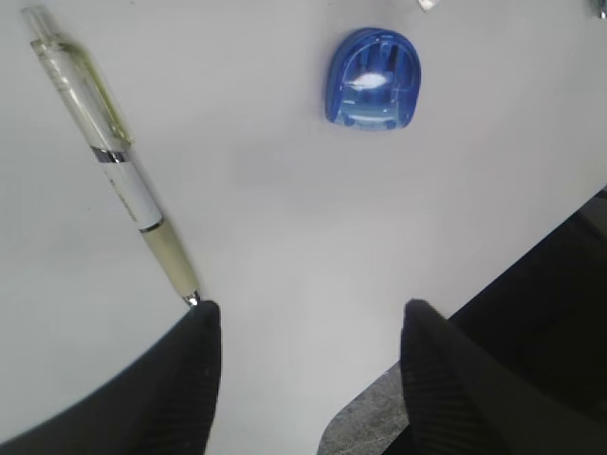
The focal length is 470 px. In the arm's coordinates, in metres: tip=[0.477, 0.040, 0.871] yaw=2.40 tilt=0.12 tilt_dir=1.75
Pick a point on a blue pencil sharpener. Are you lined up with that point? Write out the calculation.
Blue pencil sharpener: pixel (372, 80)
Going straight down, the gripper lands at: (288, 183)
Error right in the image ≈ 0.033 m
Error up in the image ≈ 0.048 m
Image right, in the arm's axes = (cos(yaw), sin(yaw)) = (cos(2.40), sin(2.40)) = (-0.737, 0.675)
Image up, in the arm's axes = (-sin(yaw), cos(yaw)) = (-0.675, -0.737)
Move = error right × image right + error up × image up = 0.033 × (-0.737, 0.675) + 0.048 × (-0.675, -0.737) = (-0.057, -0.013) m
New position = tip + move = (0.477, 0.040) + (-0.057, -0.013) = (0.420, 0.027) m
Length of the move = √((-0.057)² + (-0.013)²) = 0.058 m
Lined up (within 0.02 m)? 0.058 ≥ 0.02, so no
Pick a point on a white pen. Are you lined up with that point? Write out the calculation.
White pen: pixel (113, 167)
Going straight down, the gripper lands at: (288, 183)
Error right in the image ≈ -0.072 m
Error up in the image ≈ 0.014 m
Image right, in the arm's axes = (cos(yaw), sin(yaw)) = (cos(2.40), sin(2.40)) = (-0.737, 0.675)
Image up, in the arm's axes = (-sin(yaw), cos(yaw)) = (-0.675, -0.737)
Move = error right × image right + error up × image up = -0.072 × (-0.737, 0.675) + 0.014 × (-0.675, -0.737) = (0.044, -0.059) m
New position = tip + move = (0.477, 0.040) + (0.044, -0.059) = (0.521, -0.019) m
Length of the move = √(0.044² + (-0.059)²) = 0.074 m
Lined up (within 0.02 m)? 0.074 ≥ 0.02, so no
